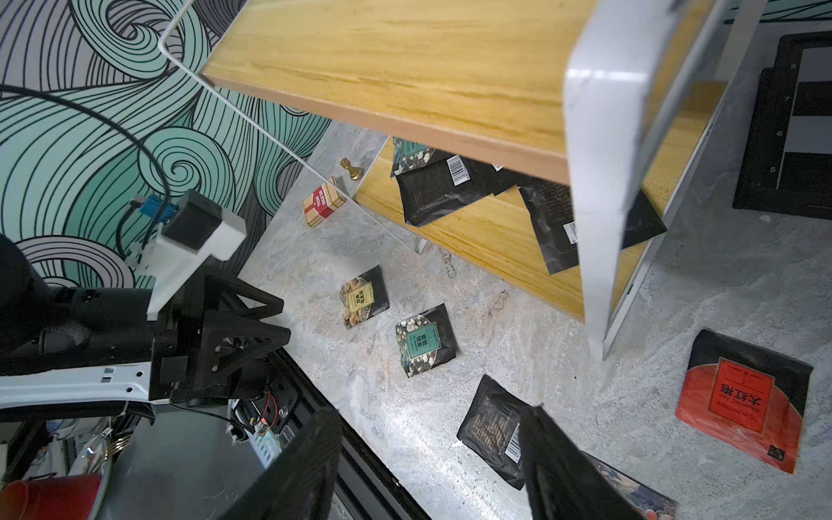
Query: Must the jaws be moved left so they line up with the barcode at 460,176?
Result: No.
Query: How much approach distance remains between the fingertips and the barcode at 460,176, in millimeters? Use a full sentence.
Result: The forward distance from the fingertips along the approach axis to the barcode at 460,176 is 222 mm.
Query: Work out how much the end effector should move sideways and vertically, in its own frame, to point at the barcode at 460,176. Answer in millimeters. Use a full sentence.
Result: The sideways and vertical offset from the gripper's axis to the barcode at 460,176 is 34 mm right and 27 mm up.
